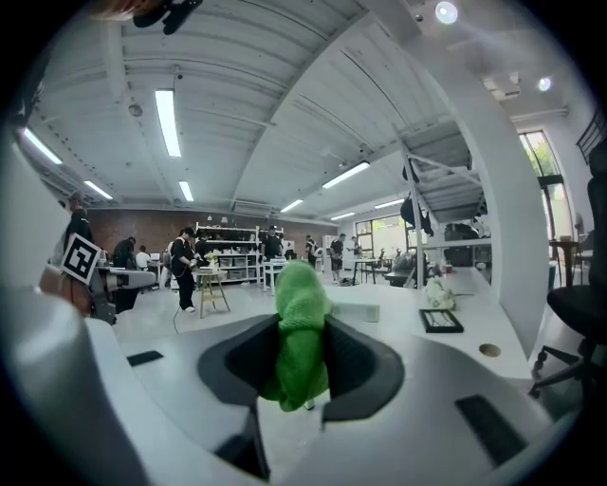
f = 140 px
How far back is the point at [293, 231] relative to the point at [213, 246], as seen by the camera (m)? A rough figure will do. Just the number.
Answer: 1.3
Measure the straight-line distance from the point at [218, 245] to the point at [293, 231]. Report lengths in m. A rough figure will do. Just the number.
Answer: 2.7
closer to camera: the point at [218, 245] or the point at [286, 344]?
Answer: point at [286, 344]
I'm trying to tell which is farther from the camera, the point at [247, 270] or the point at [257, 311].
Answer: point at [247, 270]
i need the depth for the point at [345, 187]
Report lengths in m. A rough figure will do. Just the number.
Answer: 3.9
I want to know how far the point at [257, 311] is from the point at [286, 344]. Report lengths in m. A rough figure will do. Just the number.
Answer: 2.6
